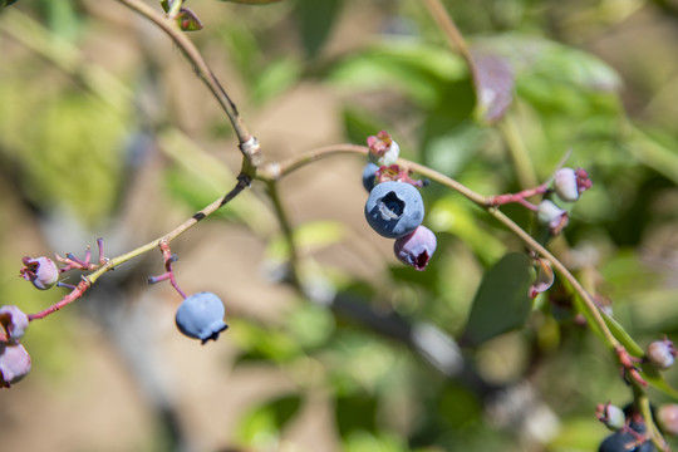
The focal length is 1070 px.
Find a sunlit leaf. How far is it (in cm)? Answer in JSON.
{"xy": [501, 299], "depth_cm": 28.1}
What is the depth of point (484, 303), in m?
0.28
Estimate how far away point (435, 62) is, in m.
0.37
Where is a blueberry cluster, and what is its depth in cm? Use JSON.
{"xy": [396, 204], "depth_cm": 25.4}
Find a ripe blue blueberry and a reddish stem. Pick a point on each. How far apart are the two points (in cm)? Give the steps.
Ripe blue blueberry: at (394, 209), depth ≈ 25.4 cm
Reddish stem: at (63, 300), depth ≈ 24.3 cm
Gap across the image ≈ 7.9 cm
Depth gap = 25.4 - 24.3 = 1.1 cm
Distance = √(gap across the image² + depth gap²) = √(7.9² + 1.1²) = 8.0 cm
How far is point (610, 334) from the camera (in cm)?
26.5
